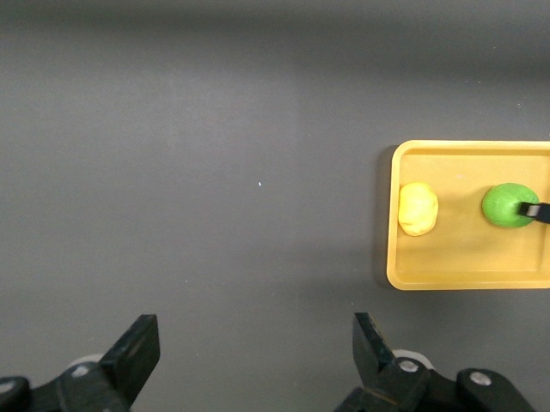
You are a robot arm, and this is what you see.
What's the z-distance of the surface at (482, 84) from the camera, in inches? Number only.
Answer:
22.5
What's the z-distance of the surface at (242, 171) from the camera, in inches? Number only.
Answer:
22.7
What's the z-distance of the surface at (92, 39) from the camera, in inches? Number only.
Answer:
21.3
What's the z-distance of the surface at (226, 30) from the camera, in inches? Number only.
Answer:
21.6
